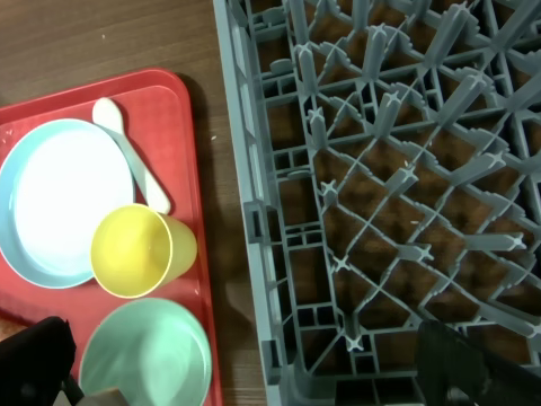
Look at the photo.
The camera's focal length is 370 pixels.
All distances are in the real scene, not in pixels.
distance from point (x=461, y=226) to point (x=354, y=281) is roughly 10cm
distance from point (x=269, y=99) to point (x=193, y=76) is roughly 10cm
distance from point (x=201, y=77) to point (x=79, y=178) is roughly 18cm
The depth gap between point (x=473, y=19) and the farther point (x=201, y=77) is 7cm.
